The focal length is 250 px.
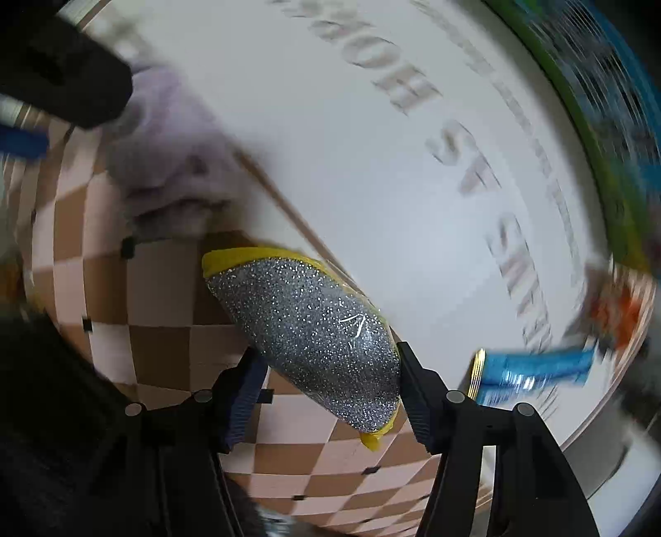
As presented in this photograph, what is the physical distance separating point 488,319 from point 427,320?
38 millimetres

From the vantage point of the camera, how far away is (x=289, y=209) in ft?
0.300

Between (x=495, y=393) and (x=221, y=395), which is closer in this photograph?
(x=221, y=395)

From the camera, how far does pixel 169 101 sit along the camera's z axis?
68 millimetres

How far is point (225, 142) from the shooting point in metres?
0.080

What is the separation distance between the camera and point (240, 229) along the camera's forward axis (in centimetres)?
9.2

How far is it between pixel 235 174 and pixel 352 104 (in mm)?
52

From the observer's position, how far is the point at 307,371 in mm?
95

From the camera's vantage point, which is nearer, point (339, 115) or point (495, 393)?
point (339, 115)

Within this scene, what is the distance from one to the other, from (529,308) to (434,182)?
96 millimetres

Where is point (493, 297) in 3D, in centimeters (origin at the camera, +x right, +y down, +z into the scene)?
(8.2, 0.9, 11.1)

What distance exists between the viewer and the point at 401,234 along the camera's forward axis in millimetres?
98

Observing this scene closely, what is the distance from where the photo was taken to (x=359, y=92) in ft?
0.259

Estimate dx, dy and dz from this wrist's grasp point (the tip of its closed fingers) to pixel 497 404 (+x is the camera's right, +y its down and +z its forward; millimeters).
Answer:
(111, 48, 2)

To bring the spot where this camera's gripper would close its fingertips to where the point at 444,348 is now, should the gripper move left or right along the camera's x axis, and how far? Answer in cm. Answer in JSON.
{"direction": "right", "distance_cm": 5.5}

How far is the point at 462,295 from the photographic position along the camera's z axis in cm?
10.9

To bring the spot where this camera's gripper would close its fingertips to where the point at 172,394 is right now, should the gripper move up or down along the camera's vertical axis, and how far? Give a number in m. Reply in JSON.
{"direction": "down", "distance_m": 0.027}

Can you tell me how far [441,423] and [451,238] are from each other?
74 mm

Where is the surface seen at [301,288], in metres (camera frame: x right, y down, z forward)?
(-0.011, 0.003, 0.089)

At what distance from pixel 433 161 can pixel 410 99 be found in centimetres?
2.9

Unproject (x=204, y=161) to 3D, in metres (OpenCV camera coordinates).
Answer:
(-0.050, -0.046, 0.081)

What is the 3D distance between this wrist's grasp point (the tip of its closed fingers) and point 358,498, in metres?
0.153

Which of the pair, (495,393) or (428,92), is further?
(495,393)

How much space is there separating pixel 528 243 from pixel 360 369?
10.8cm

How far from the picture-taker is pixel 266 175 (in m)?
0.086
